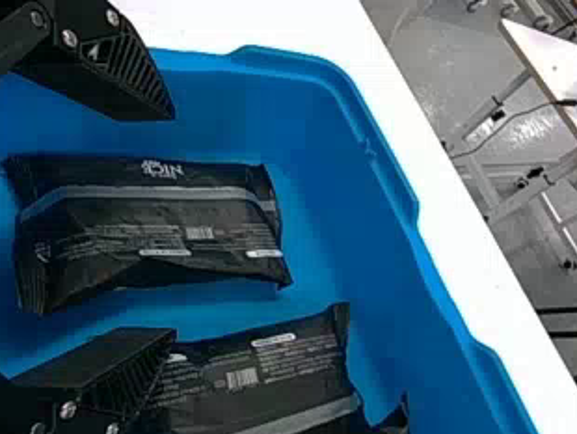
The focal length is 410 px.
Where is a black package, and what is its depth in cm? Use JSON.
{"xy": [133, 222], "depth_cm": 19.5}
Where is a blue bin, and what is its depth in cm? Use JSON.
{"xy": [272, 108], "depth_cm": 26.6}
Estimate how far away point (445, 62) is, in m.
2.400
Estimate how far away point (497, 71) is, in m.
2.752
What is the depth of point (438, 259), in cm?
35.1
